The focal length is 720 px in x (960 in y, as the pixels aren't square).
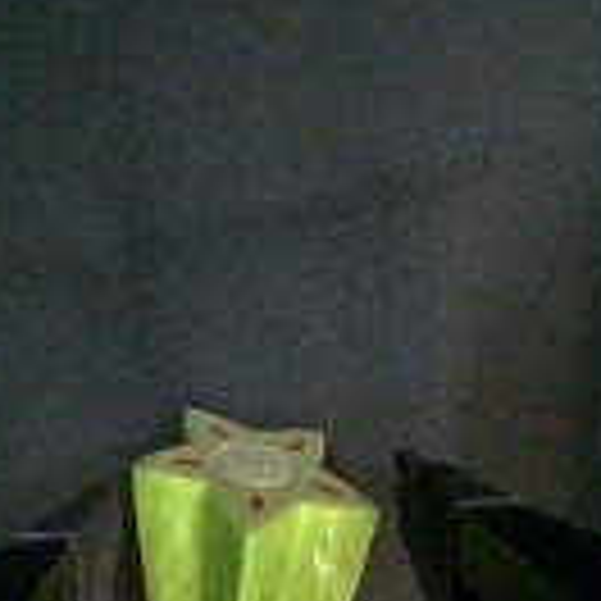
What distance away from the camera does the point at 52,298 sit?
167mm

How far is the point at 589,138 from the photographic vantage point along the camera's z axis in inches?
6.76

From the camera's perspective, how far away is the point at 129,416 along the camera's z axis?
16.6 centimetres

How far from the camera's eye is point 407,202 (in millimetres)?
170

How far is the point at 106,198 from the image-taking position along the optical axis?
16.8 centimetres

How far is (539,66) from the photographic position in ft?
0.565

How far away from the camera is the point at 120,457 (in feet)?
0.543

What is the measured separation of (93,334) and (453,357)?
0.084 metres

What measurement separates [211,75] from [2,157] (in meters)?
0.052

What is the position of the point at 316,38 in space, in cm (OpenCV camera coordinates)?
(0.3, -4.5, 17.1)

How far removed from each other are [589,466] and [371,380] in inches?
2.06

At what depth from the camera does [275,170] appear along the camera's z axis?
17.0cm

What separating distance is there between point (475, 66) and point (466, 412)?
60 millimetres

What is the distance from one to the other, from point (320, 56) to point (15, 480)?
10.5 cm

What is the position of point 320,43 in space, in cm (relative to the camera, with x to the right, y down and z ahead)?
(0.4, -4.4, 17.1)

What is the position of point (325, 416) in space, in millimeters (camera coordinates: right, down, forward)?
(6, 21, 168)

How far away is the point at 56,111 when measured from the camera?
168 mm

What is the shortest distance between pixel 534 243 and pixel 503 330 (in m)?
0.016
